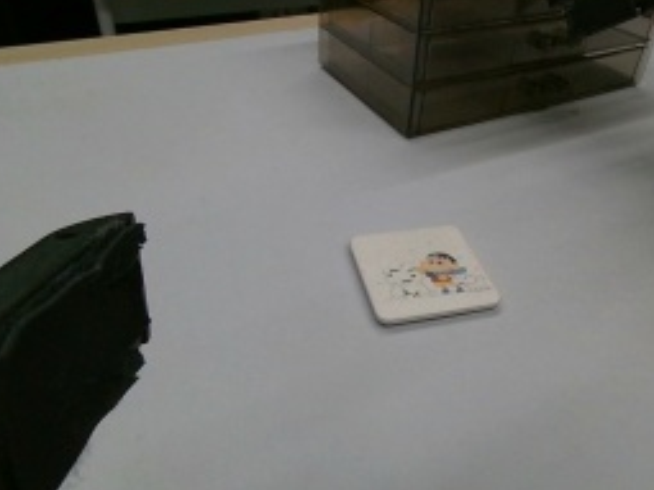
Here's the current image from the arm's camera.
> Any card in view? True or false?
true
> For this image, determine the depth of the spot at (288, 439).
19.7 centimeters
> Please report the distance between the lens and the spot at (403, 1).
32.3 centimeters
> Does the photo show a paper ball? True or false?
false
